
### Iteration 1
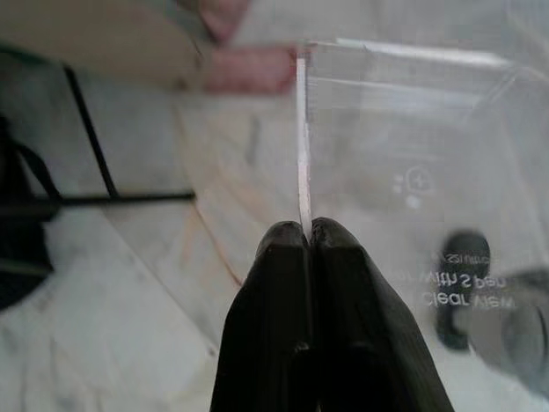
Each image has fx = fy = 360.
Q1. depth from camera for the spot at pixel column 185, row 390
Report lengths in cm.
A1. 76.7

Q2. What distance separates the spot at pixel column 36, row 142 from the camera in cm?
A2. 90.3

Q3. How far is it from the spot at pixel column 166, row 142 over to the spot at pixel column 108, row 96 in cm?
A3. 19.8


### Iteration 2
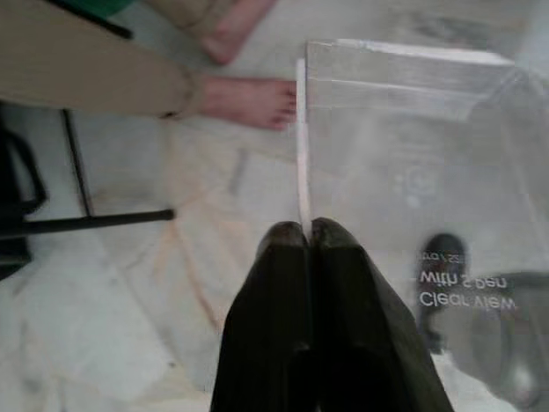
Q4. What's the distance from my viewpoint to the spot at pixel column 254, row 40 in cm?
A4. 71.0

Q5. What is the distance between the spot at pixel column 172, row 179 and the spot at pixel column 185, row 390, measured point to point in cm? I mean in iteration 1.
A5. 46.2

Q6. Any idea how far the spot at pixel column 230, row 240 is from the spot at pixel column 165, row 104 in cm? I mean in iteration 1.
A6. 36.0

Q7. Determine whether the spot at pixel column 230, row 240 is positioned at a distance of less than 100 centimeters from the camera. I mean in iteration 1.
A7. Yes

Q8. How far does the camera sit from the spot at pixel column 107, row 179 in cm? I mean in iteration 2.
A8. 84.4

